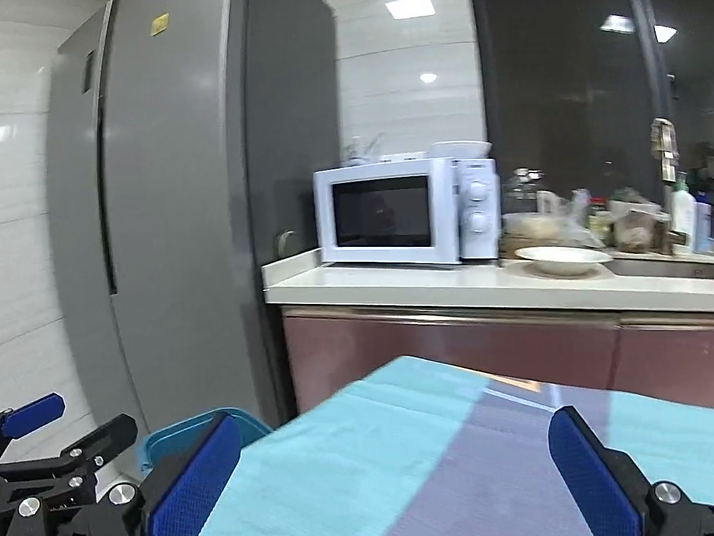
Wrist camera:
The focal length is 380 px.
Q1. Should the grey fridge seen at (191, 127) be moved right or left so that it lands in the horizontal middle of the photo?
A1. right

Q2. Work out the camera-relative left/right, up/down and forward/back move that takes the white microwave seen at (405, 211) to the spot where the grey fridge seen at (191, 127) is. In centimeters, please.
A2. left: 49.6, up: 19.4, back: 14.2

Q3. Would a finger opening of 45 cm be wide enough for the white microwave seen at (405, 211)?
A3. yes

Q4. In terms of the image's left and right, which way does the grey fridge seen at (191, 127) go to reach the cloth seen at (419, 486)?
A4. right

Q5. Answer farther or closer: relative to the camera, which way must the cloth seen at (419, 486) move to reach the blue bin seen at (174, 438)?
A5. farther

